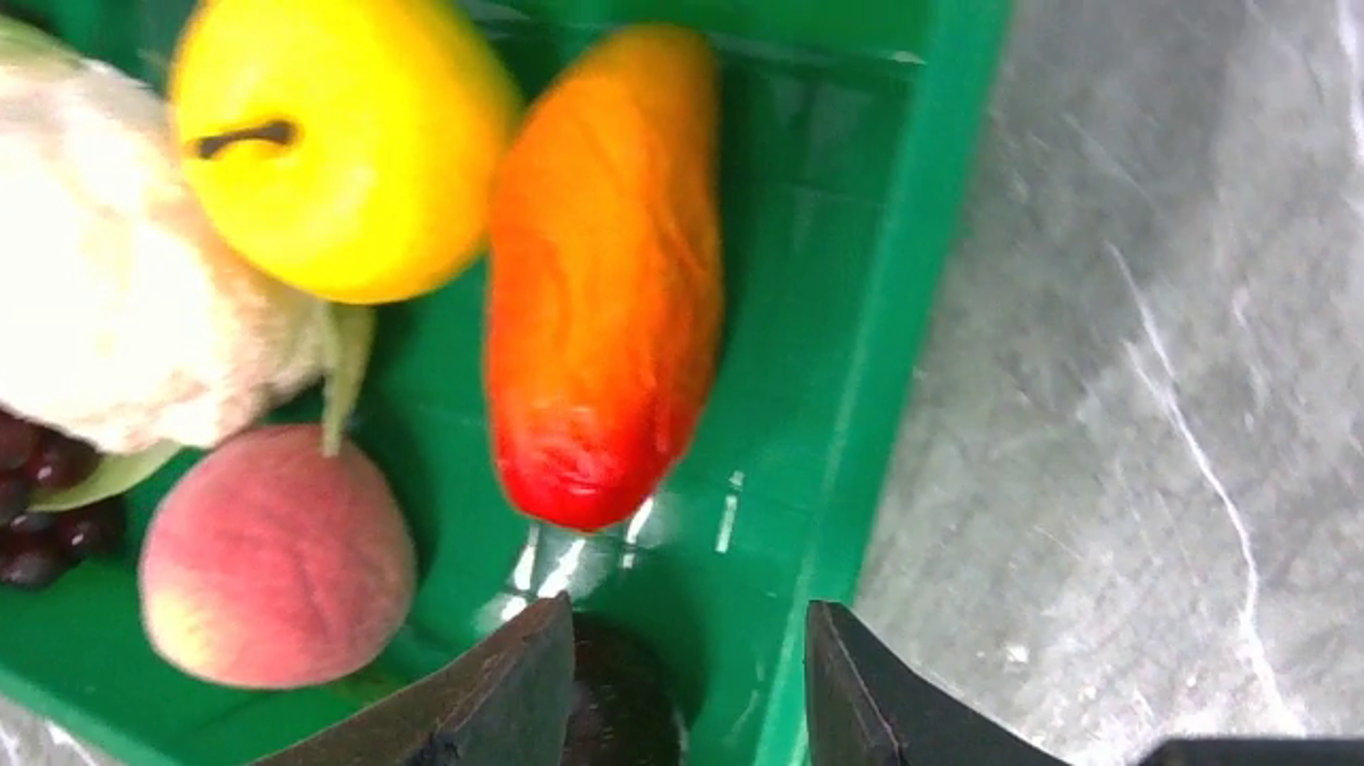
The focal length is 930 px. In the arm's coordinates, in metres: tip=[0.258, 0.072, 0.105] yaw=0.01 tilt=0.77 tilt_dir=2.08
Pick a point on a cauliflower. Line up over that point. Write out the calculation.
Cauliflower: pixel (73, 281)
Spot straight below the gripper: (863, 507)
Offset right in the picture ≈ -0.172 m
Offset up in the picture ≈ 0.057 m
Picture right, in the arm's axes = (cos(yaw), sin(yaw)) = (cos(0.01), sin(0.01)) = (1.000, 0.010)
Picture up, in the arm's axes = (-sin(yaw), cos(yaw)) = (-0.010, 1.000)
Move = offset right × picture right + offset up × picture up = -0.172 × (1.000, 0.010) + 0.057 × (-0.010, 1.000) = (-0.173, 0.055) m
Goal = tip + move = (0.258, 0.072) + (-0.173, 0.055) = (0.085, 0.127) m
Length of the move = √((-0.173)² + 0.055²) = 0.182 m
Lined up before moving (within 0.02 m)? 0.182 ≥ 0.02, so no
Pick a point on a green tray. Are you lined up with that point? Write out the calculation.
Green tray: pixel (856, 79)
Spot straight below the gripper: (863, 507)
Offset right in the picture ≈ -0.004 m
Offset up in the picture ≈ 0.102 m
Picture right, in the arm's axes = (cos(yaw), sin(yaw)) = (cos(0.01), sin(0.01)) = (1.000, 0.010)
Picture up, in the arm's axes = (-sin(yaw), cos(yaw)) = (-0.010, 1.000)
Move = offset right × picture right + offset up × picture up = -0.004 × (1.000, 0.010) + 0.102 × (-0.010, 1.000) = (-0.005, 0.102) m
Goal = tip + move = (0.258, 0.072) + (-0.005, 0.102) = (0.253, 0.174) m
Length of the move = √((-0.005)² + 0.102²) = 0.102 m
Lined up (within 0.02 m)? 0.102 ≥ 0.02, so no
